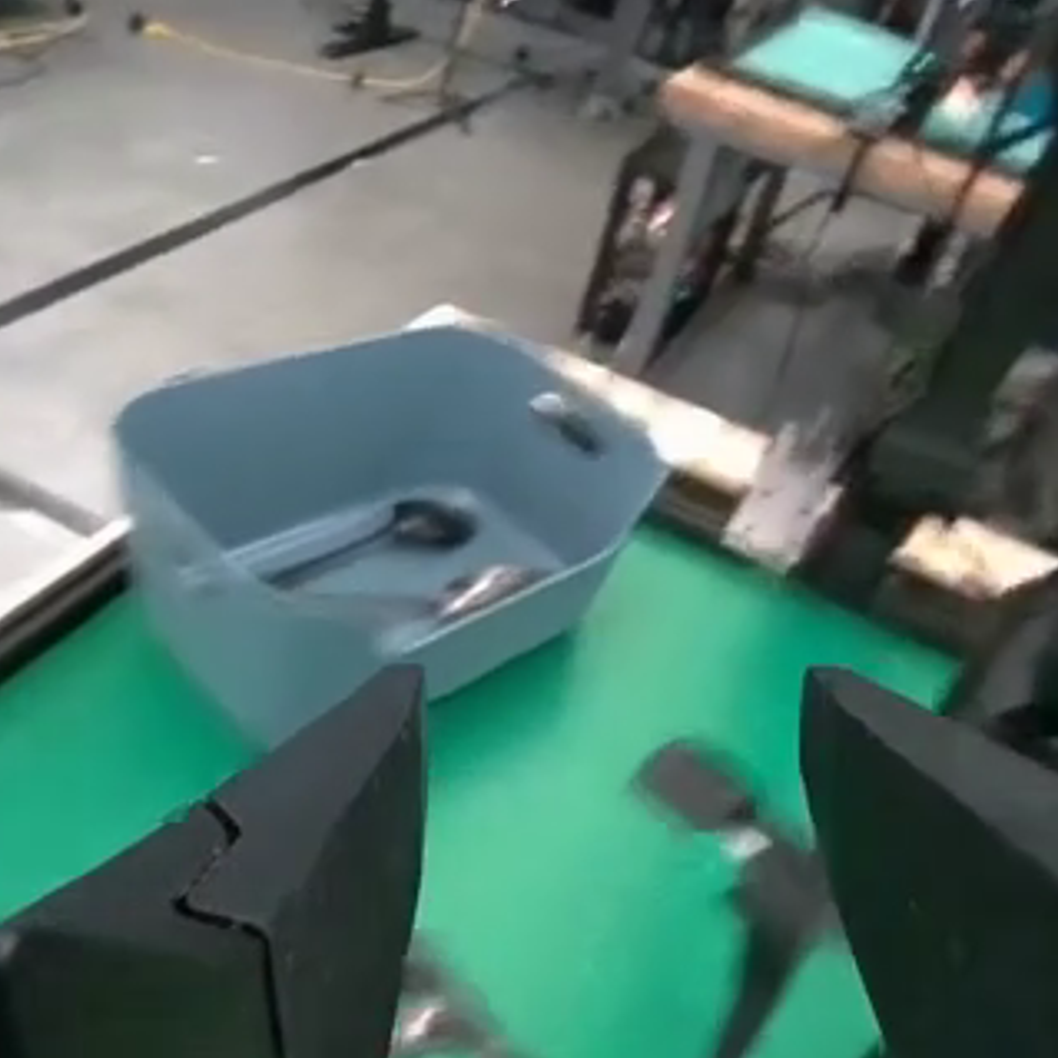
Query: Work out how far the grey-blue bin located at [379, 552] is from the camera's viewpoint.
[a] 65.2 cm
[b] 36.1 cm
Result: a
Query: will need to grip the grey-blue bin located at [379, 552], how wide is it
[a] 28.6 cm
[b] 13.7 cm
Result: a
